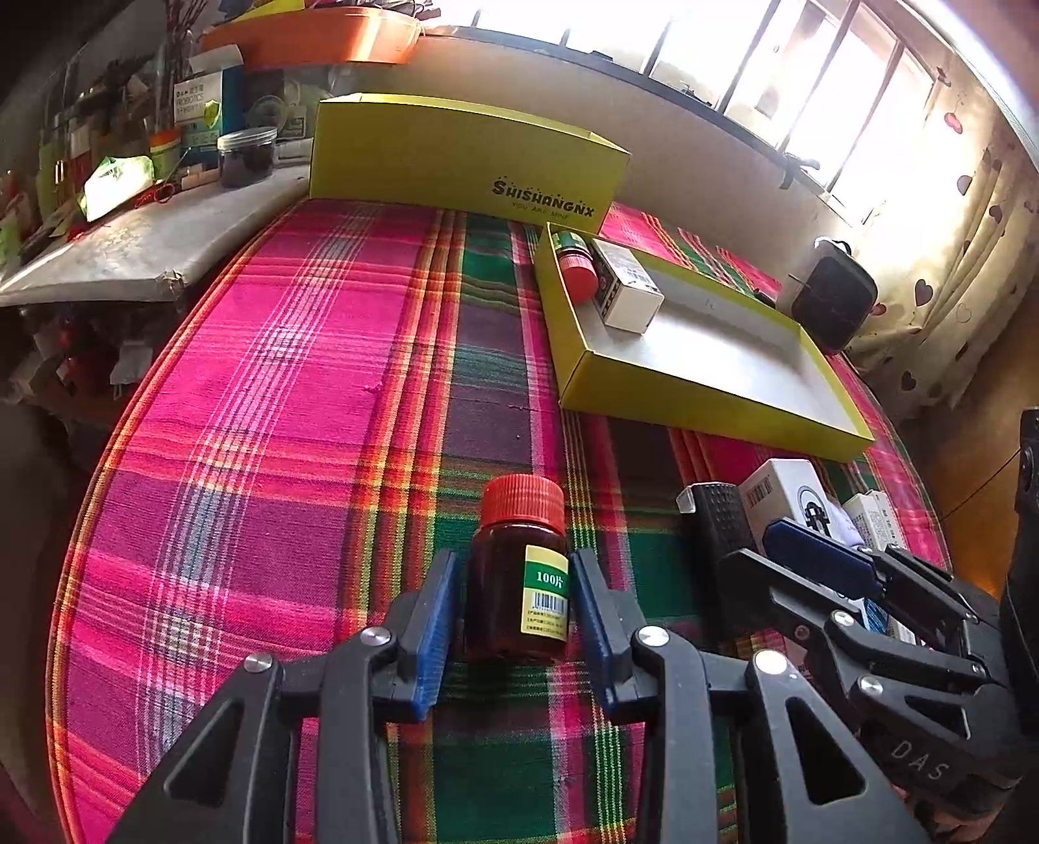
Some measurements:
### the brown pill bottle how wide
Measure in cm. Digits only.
2.8

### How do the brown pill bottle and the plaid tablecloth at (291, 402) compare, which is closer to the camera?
brown pill bottle

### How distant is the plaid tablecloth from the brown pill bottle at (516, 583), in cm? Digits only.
11.9

